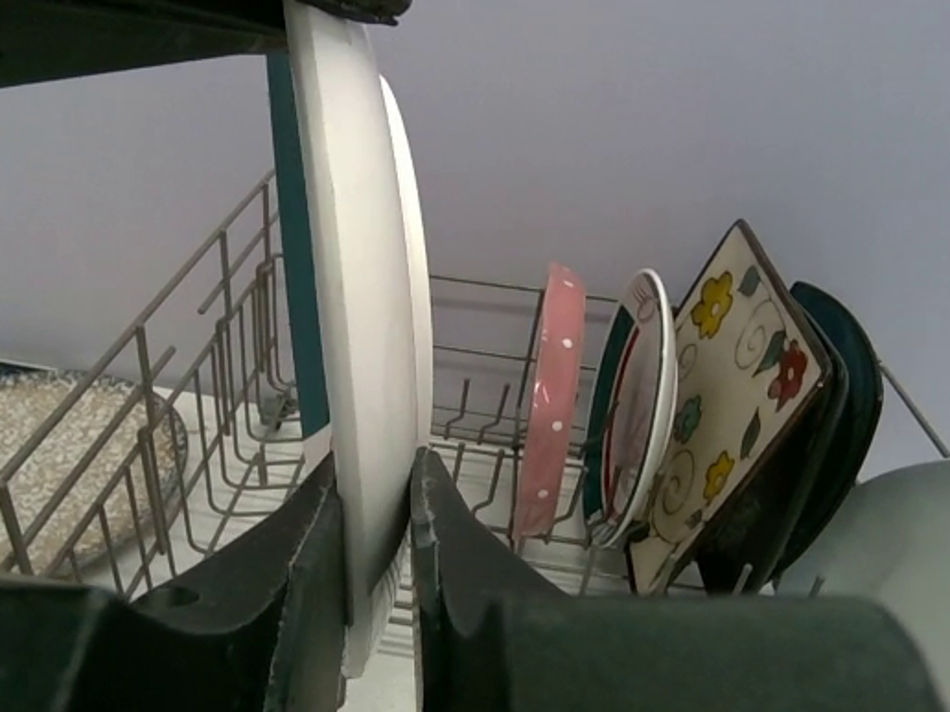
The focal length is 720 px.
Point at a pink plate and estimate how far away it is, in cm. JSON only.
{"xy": [549, 398], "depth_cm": 41.9}
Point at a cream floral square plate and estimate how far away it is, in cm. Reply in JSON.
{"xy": [724, 398], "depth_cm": 47.0}
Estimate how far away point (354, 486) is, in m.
0.118
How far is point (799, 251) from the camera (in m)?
0.546
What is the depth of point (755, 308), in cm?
46.0
